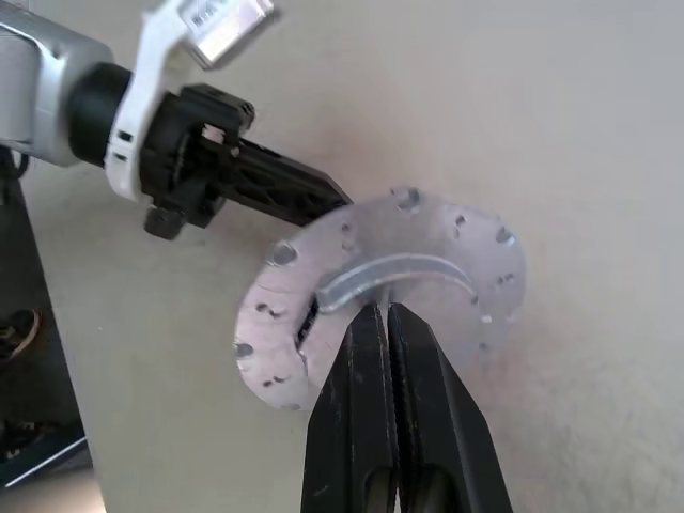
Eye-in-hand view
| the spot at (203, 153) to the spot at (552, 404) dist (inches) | 7.4 |
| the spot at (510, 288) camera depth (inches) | 4.9 |
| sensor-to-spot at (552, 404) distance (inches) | 7.1 |
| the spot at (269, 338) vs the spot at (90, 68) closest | spot at (269, 338) |
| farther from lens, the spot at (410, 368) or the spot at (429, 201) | spot at (429, 201) |
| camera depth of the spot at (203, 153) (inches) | 7.3 |
